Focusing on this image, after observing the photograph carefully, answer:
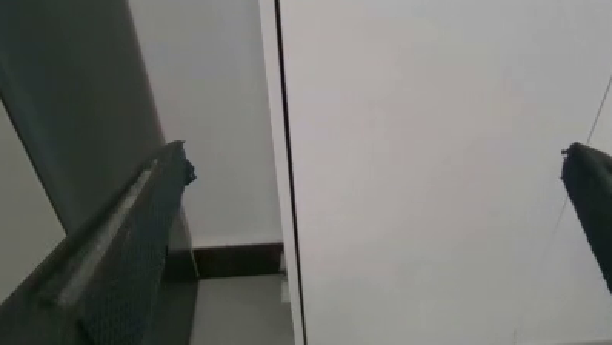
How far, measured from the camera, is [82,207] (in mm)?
444

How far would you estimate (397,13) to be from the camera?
327mm

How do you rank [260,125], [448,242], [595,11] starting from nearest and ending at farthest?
1. [595,11]
2. [448,242]
3. [260,125]

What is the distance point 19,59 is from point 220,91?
0.995 feet

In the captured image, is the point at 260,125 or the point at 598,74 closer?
the point at 598,74

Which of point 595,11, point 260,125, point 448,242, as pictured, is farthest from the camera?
point 260,125

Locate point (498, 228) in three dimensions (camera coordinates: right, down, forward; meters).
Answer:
(0.183, 0.053, 0.464)

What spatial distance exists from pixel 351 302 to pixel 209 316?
354 mm

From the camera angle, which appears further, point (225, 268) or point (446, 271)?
point (225, 268)

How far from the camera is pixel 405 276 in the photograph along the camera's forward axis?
501 mm

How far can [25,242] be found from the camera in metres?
0.434

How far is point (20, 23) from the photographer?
0.370 meters

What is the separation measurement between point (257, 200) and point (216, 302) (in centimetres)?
18.9

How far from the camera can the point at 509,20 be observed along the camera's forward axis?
33.3 cm

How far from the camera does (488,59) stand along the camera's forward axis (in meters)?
0.351

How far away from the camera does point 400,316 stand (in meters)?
0.545

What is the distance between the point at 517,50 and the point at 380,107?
104 millimetres

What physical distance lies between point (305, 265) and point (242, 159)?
0.277 metres

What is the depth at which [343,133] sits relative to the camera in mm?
384

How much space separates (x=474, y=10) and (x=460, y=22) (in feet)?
0.038

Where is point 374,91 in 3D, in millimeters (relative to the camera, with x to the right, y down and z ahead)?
(50, -58, 362)

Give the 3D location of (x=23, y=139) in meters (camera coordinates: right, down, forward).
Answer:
(-0.202, -0.024, 0.375)

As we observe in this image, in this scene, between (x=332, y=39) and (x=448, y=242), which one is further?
(x=448, y=242)
